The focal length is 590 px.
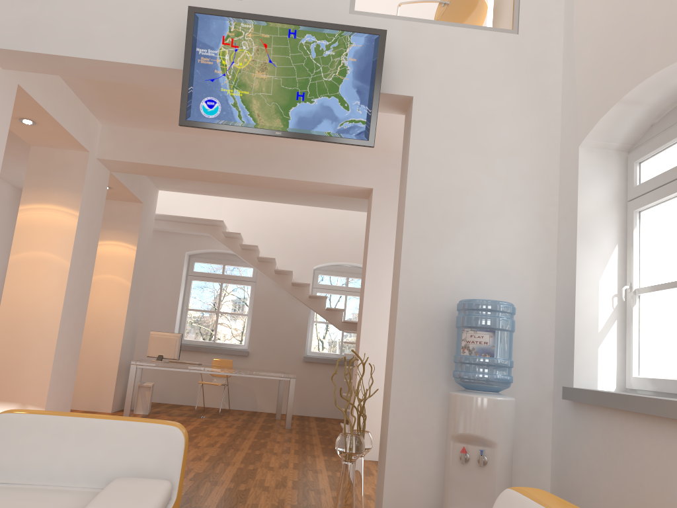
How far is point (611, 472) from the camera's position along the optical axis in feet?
10.5

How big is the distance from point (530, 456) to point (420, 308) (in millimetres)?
1231

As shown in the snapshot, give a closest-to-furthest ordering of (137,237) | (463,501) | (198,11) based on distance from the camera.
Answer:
1. (463,501)
2. (198,11)
3. (137,237)

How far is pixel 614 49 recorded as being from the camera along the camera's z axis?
366 centimetres

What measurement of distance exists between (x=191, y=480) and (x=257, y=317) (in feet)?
19.1

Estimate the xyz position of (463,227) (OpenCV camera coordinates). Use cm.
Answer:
(90, -19, 419)

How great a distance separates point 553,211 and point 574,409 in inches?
55.1

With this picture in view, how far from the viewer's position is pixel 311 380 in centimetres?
1021

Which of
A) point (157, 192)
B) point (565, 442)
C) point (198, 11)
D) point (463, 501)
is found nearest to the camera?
point (463, 501)

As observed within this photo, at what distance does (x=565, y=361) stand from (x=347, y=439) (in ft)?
5.05

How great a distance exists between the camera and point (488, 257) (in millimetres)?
4170

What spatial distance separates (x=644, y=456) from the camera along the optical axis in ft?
9.57

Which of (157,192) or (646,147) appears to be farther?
(157,192)

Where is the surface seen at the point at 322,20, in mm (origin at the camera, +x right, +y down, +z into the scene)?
(-121, -1752, 4396)

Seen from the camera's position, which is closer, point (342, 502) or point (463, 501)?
point (463, 501)

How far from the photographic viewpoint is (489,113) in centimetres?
436

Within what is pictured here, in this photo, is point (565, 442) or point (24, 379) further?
point (24, 379)

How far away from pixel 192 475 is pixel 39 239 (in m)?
3.16

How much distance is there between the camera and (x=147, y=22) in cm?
430

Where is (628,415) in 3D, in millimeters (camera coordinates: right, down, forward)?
(1532, 854, 3099)

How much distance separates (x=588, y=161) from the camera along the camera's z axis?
4.01 m

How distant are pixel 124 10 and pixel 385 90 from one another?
6.59 feet

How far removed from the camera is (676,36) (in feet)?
9.91
